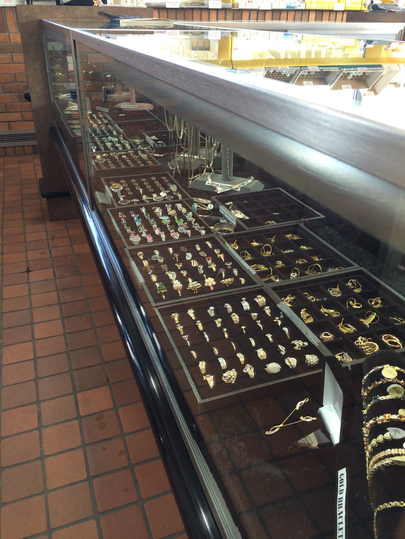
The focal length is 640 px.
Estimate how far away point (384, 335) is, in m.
1.01
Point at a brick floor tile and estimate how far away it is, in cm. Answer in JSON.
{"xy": [70, 504], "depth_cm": 185.0}
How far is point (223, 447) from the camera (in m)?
1.25
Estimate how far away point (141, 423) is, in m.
2.13
